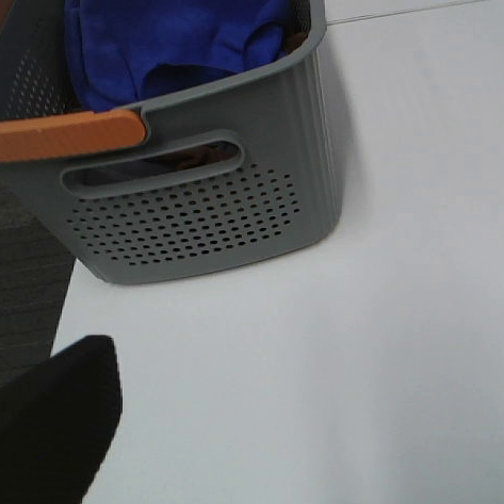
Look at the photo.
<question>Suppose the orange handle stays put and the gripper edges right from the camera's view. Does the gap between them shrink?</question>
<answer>No</answer>
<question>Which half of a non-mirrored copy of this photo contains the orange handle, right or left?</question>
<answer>Left</answer>
